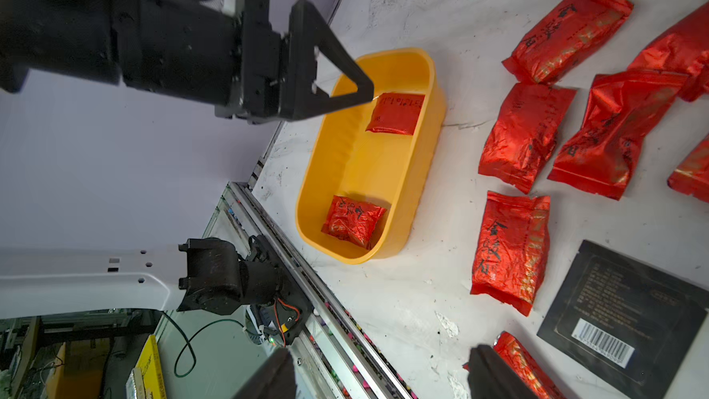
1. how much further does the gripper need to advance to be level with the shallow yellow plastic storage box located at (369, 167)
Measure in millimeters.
317 mm
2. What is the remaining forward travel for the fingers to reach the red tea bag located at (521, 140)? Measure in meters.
0.193 m
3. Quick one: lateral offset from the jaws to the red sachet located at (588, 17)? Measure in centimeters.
right by 18.9 cm
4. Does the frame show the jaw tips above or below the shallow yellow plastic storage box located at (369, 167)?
below
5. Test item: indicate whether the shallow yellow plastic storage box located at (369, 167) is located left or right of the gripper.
left
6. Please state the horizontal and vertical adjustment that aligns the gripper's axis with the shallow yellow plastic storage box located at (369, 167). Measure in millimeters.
left by 17 mm and down by 40 mm
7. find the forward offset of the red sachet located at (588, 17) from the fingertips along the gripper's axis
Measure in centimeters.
23.1 cm
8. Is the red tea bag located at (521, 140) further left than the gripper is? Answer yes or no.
no
